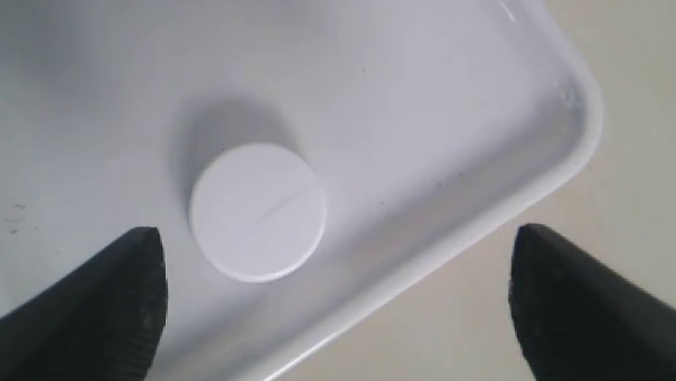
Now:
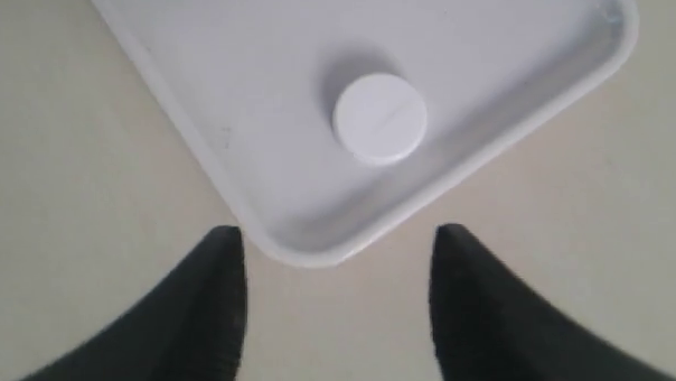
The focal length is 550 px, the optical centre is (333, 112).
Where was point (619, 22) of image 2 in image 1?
[580, 109]
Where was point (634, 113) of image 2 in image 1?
[597, 229]
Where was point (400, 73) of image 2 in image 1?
[293, 144]
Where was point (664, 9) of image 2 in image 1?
[631, 98]
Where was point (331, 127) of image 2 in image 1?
[186, 218]
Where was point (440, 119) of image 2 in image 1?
[346, 217]
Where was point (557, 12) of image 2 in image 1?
[507, 87]
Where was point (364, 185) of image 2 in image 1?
[224, 313]
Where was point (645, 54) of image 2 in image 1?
[610, 152]
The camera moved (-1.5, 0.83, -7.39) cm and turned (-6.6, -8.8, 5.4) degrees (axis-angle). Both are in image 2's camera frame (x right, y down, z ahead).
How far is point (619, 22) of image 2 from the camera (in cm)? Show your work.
Same point in image 1: (580, 109)
Lens distortion: small
Without the rotation = (580, 109) rotated by (6.6, 8.8, -5.4) degrees = (688, 12)
Disparity in x = 688 − 619 = 69 px
Pixels from centre = 688 − 333 = 355 px
Depth = (focal length × move right − pixels from centre × move ahead) ÷ disparity = (550 × (-1.5) − 355 × (-7.39)) ÷ 69 = (-825 − (-2623.45)) ÷ 69 = 1798.45 ÷ 69 = 26.1 cm
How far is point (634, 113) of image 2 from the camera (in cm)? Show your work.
Same point in image 1: (597, 229)
Lens distortion: small
Without the rotation = (597, 229) rotated by (6.6, 8.8, -5.4) degrees = (713, 141)
Disparity in x = 713 − 634 = 79 px
Pixels from centre = 713 − 333 = 380 px
Depth = (focal length × move right − pixels from centre × move ahead) ÷ disparity = (550 × (-1.5) − 380 × (-7.39)) ÷ 79 = (-825 − (-2808.2)) ÷ 79 = 1983.2 ÷ 79 = 25.1 cm
